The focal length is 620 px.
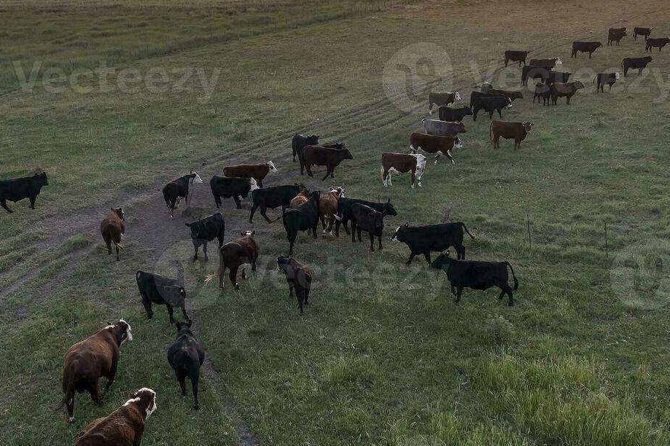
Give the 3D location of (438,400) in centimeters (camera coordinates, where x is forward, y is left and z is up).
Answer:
(942, -161, -276)

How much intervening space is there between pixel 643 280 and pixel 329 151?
1025 cm

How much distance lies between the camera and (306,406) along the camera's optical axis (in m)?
9.55

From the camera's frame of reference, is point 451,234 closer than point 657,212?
Yes

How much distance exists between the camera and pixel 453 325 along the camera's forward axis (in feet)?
37.7

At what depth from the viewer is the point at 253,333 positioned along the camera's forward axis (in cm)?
1173

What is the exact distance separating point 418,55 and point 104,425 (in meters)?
32.9

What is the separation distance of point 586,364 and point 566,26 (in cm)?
3882

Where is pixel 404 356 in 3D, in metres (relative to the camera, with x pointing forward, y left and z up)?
(10.69, -1.22, -2.34)

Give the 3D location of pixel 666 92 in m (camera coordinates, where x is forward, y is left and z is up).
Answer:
(28.28, -15.71, 6.17)

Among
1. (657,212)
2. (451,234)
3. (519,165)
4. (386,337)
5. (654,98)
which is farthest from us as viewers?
(654,98)

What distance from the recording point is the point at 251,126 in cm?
2581

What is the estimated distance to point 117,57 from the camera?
39.9m

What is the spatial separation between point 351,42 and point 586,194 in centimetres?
2648

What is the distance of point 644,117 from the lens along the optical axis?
24.9 meters

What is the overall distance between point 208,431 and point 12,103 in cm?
2854

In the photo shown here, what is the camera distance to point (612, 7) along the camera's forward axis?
1898 inches

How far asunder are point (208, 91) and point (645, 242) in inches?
922

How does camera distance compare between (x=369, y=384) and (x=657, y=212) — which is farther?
(x=657, y=212)

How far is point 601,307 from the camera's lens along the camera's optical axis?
11866 mm

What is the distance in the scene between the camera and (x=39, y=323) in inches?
488

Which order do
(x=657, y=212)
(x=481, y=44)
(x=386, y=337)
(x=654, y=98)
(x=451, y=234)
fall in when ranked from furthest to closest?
(x=481, y=44) > (x=654, y=98) > (x=657, y=212) > (x=451, y=234) > (x=386, y=337)
